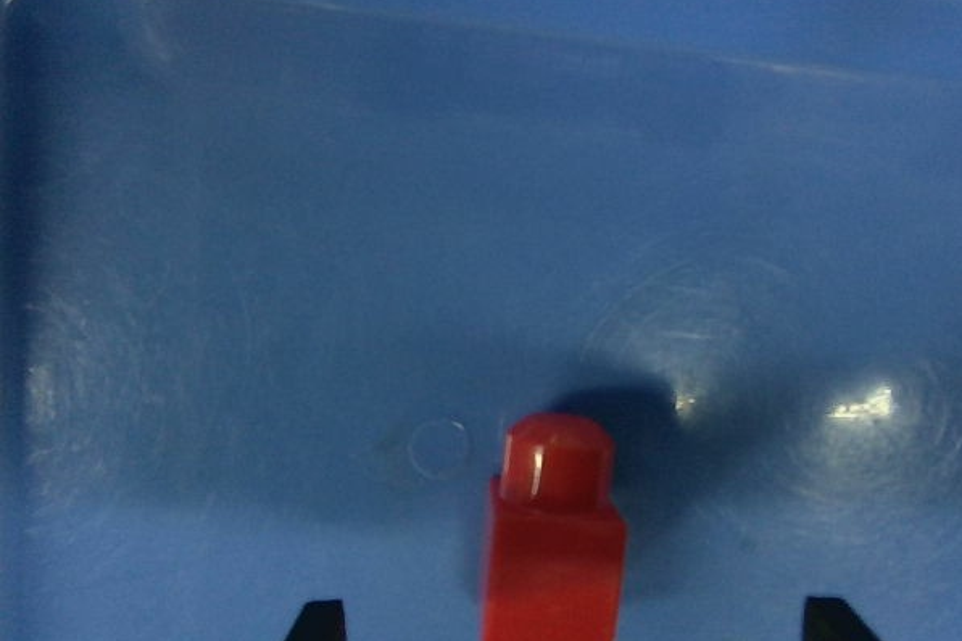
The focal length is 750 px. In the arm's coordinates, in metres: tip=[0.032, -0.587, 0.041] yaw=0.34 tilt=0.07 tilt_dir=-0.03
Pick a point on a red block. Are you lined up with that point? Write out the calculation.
Red block: pixel (553, 558)
Going straight down, the gripper lands at: (570, 585)
Offset right in the picture ≈ -0.004 m
Offset up in the picture ≈ 0.007 m
Picture right, in the arm's axes = (cos(yaw), sin(yaw)) = (cos(0.34), sin(0.34)) = (0.943, 0.333)
Picture up, in the arm's axes = (-sin(yaw), cos(yaw)) = (-0.333, 0.943)
Move = offset right × picture right + offset up × picture up = -0.004 × (0.943, 0.333) + 0.007 × (-0.333, 0.943) = (-0.006, 0.005) m
New position = tip + move = (0.032, -0.587) + (-0.006, 0.005) = (0.026, -0.582) m
Distance to move = √((-0.006)² + 0.005²) = 0.008 m
Lined up (within 0.02 m)? 0.008 < 0.02, so yes
